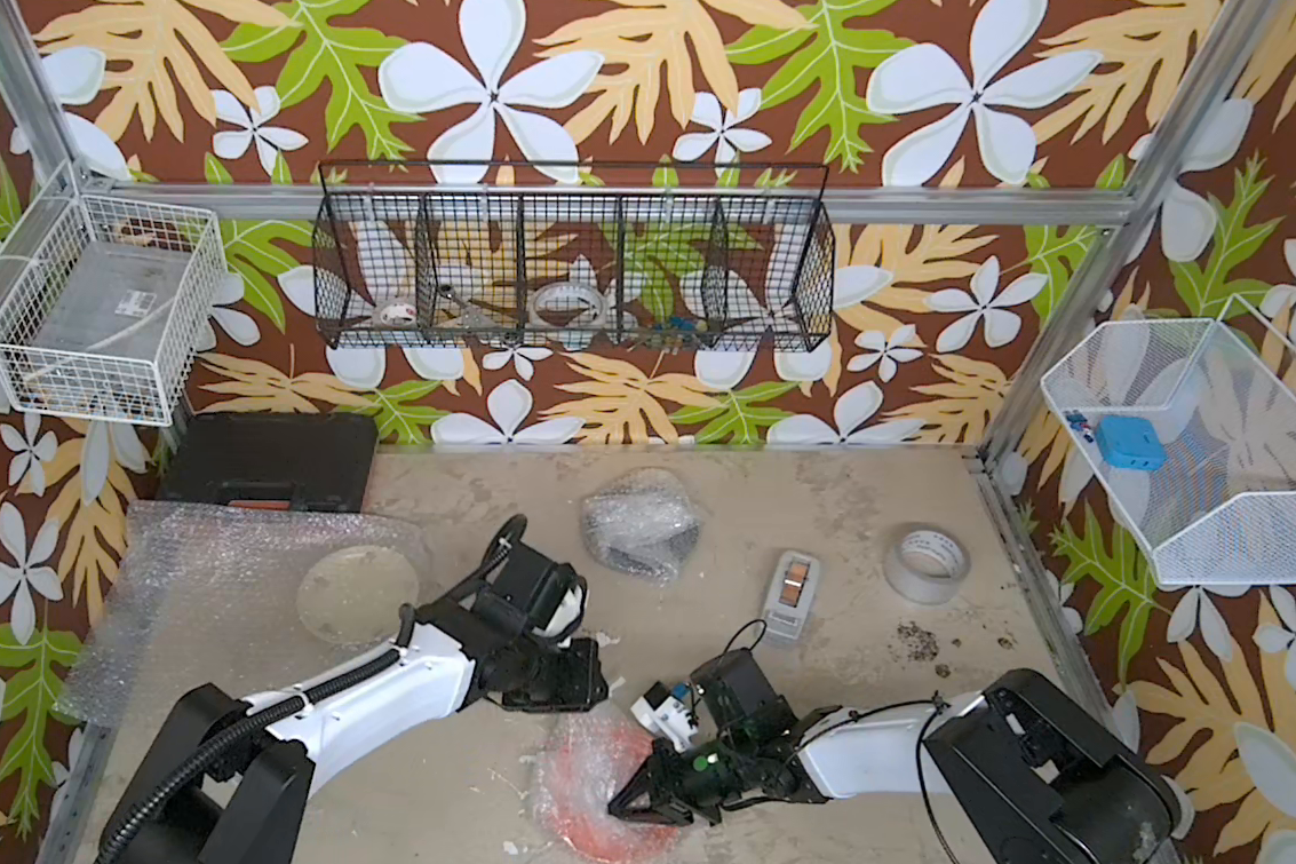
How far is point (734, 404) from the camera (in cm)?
121.3
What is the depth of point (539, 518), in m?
1.152
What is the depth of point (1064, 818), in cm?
48.8
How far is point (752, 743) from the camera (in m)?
0.767
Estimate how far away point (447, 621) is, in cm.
66.1
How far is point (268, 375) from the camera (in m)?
1.166
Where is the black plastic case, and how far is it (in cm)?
(294, 460), 121.0 cm
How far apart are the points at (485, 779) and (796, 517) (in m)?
0.552
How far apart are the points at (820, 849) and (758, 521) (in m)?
0.437
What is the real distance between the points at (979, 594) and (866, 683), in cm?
22.6
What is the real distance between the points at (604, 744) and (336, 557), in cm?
43.0
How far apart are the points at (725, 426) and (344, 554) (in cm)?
58.0
